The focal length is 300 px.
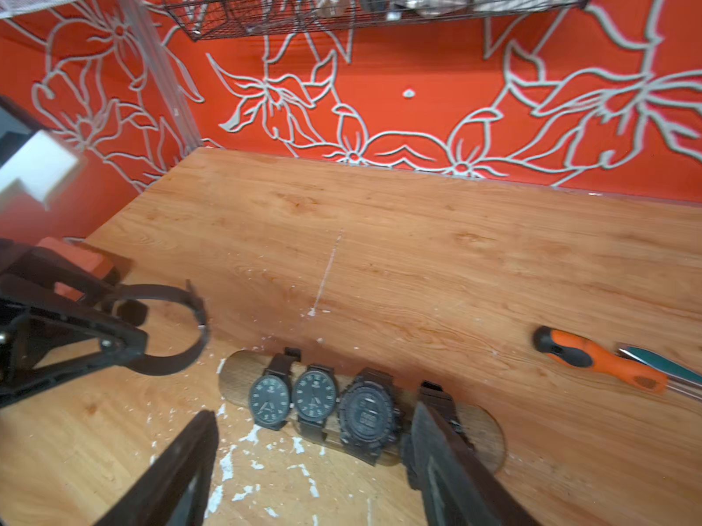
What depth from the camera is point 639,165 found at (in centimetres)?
53.6

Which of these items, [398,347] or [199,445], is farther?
[398,347]

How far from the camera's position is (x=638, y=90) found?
47.8 centimetres

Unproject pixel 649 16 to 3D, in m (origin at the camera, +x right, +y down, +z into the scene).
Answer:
(0.383, -0.299, 0.427)

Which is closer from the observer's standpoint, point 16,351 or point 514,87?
point 16,351

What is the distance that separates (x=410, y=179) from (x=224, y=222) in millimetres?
390

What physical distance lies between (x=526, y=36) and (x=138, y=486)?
0.632 m

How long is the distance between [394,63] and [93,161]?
674 mm

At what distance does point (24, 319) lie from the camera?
5.41 inches

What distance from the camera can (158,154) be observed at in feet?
2.436

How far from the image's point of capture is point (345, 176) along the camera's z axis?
0.643 metres

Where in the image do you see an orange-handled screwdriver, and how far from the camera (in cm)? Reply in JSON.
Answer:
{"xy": [602, 362], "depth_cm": 34.0}

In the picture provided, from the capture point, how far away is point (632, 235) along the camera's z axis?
48.2 cm

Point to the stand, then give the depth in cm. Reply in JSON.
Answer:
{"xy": [234, 380], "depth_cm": 28.5}

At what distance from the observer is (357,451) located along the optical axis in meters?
0.238

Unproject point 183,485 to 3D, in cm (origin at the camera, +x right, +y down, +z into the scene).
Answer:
(-4.2, 5.2, 6.9)

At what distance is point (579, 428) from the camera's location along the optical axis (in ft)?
1.065

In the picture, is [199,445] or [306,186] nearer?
[199,445]

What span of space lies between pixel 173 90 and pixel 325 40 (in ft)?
1.537
